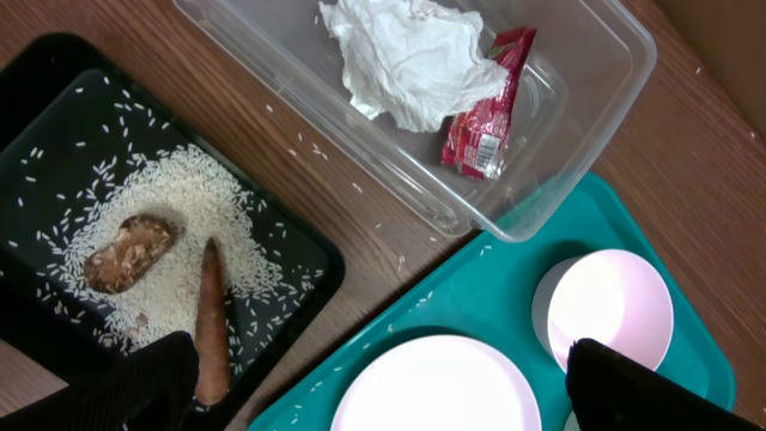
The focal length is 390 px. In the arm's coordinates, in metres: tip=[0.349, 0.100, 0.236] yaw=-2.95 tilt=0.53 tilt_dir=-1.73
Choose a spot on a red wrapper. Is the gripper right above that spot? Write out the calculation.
Red wrapper: at (480, 127)
Where the gripper would land: (326, 266)
Error right in the image ~ 0.127 m
Error up in the image ~ 0.120 m
Image right, in the arm's axes = (cos(yaw), sin(yaw)) = (cos(-2.95), sin(-2.95)) = (-0.982, -0.190)
Image up, in the arm's axes = (-sin(yaw), cos(yaw)) = (0.190, -0.982)
Move = error right * image right + error up * image up = 0.127 * (-0.982, -0.190) + 0.120 * (0.190, -0.982) = (-0.102, -0.142) m
Goal = tip + move = (0.349, 0.100) + (-0.102, -0.142) = (0.247, -0.042) m
Distance to move = sqrt((-0.102)**2 + (-0.142)**2) = 0.175 m
Lined up (within 0.02 m)? 0.175 >= 0.02, so no
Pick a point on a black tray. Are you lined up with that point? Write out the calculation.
Black tray: at (54, 117)
Where the gripper would land: (326, 266)
Error right in the image ~ -0.207 m
Error up in the image ~ 0.113 m
Image right, in the arm's axes = (cos(yaw), sin(yaw)) = (cos(-2.95), sin(-2.95)) = (-0.982, -0.190)
Image up, in the arm's axes = (-sin(yaw), cos(yaw)) = (0.190, -0.982)
Move = error right * image right + error up * image up = -0.207 * (-0.982, -0.190) + 0.113 * (0.190, -0.982) = (0.225, -0.072) m
Goal = tip + move = (0.349, 0.100) + (0.225, -0.072) = (0.574, 0.028) m
Distance to move = sqrt(0.225**2 + (-0.072)**2) = 0.236 m
Lined up (within 0.02 m)? 0.236 >= 0.02, so no
